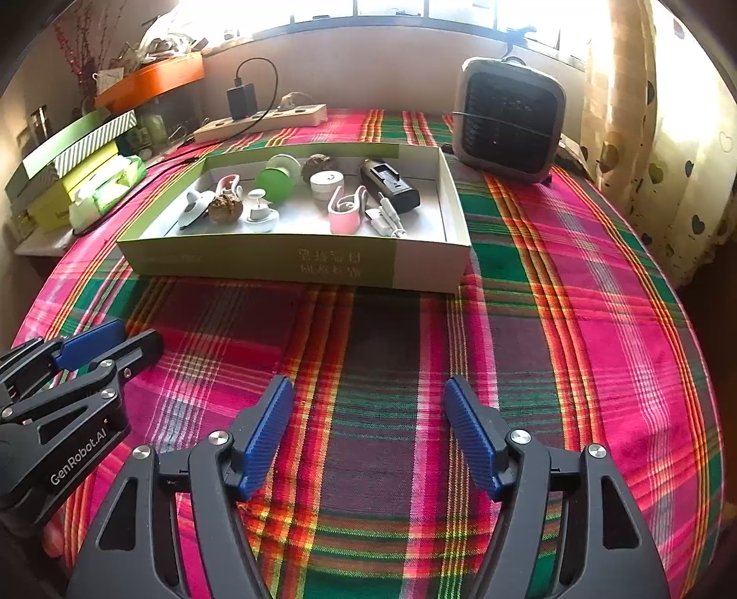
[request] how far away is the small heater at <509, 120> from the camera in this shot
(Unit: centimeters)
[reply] 21.0 cm, roughly.
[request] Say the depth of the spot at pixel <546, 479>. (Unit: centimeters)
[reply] Maybe 5.2 cm.
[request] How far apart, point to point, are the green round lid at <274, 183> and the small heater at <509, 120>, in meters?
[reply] That's roughly 0.233 m.
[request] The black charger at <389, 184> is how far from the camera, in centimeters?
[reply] About 19.6 cm from the camera.
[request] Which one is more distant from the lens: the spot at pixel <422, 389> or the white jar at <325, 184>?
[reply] The white jar at <325, 184> lies farther out.
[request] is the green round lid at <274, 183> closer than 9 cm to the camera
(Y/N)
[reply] N
